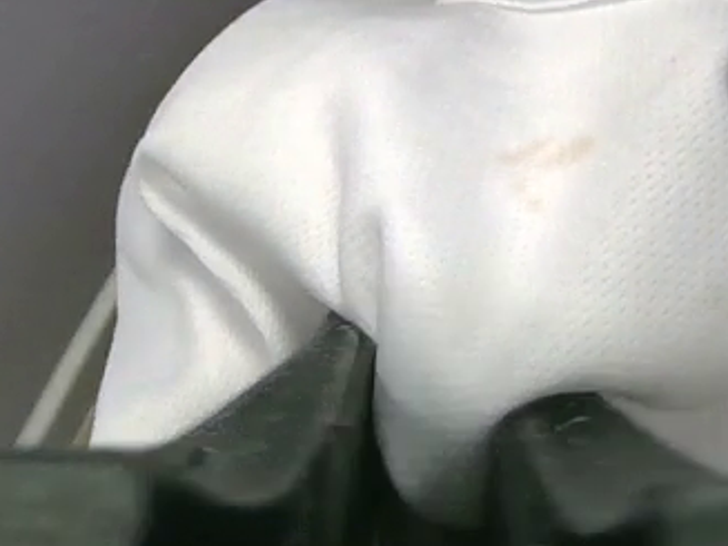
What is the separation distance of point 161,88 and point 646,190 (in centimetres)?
40.7

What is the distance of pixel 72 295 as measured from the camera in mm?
479

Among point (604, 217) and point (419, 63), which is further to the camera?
point (419, 63)

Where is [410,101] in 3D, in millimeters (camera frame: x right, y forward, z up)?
(6, 113, 22)

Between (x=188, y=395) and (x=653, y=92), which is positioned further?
(x=188, y=395)

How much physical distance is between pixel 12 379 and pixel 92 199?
101 millimetres

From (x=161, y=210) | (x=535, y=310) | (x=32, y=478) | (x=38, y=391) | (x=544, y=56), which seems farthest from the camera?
(x=38, y=391)

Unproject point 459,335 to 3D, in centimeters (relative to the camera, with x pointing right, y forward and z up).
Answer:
(1.0, 9.3, -0.6)

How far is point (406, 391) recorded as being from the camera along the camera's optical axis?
9.6cm

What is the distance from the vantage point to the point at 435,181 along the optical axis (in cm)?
10.3

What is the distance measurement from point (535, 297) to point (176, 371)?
0.06m

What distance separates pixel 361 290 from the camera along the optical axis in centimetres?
10.5

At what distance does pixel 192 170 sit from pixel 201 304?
20 millimetres

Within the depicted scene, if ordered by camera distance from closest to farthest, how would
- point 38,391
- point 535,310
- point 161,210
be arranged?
point 535,310
point 161,210
point 38,391

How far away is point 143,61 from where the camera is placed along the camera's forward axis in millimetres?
447

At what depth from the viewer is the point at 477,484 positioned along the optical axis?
96 millimetres

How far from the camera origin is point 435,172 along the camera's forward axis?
104mm

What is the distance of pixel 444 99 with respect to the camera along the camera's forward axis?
0.11 m

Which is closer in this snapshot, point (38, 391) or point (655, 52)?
point (655, 52)

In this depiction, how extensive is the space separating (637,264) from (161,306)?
0.08 meters

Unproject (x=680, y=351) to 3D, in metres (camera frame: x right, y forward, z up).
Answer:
(0.034, 0.093, -0.008)

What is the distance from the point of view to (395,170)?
106mm

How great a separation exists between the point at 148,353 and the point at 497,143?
2.64 inches
